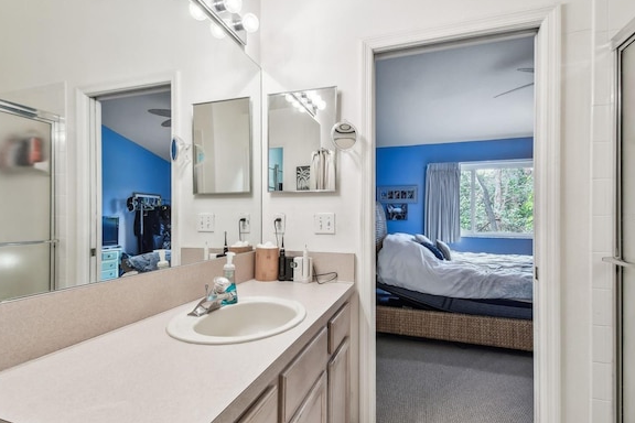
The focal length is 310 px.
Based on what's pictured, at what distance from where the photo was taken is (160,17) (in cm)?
120

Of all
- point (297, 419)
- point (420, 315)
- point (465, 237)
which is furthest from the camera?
point (465, 237)

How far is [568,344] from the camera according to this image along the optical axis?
134 cm

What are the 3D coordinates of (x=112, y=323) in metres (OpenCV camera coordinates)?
(-0.62, 0.34, 0.95)

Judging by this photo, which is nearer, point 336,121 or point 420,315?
point 336,121

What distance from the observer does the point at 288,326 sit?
3.15 ft

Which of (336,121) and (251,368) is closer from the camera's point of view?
(251,368)

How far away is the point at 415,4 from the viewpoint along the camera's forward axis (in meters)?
1.57

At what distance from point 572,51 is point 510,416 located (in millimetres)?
1958

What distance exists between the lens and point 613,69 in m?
1.30

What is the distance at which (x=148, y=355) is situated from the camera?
774 millimetres

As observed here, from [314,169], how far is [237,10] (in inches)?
34.2

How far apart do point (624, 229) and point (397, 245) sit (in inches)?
80.1

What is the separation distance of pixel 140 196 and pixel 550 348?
1.78 m

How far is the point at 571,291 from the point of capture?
134 centimetres

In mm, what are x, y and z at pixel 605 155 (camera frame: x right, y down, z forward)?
(1217, -234, 1312)

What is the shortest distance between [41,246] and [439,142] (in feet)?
16.9

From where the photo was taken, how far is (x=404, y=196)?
529 centimetres

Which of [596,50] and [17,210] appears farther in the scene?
[596,50]

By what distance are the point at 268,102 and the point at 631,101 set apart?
1.65 meters

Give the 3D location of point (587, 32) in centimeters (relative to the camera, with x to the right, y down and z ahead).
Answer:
(115, -77, 134)

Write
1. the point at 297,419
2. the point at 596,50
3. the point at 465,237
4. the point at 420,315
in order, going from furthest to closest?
the point at 465,237 → the point at 420,315 → the point at 596,50 → the point at 297,419

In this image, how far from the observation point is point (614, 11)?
132cm
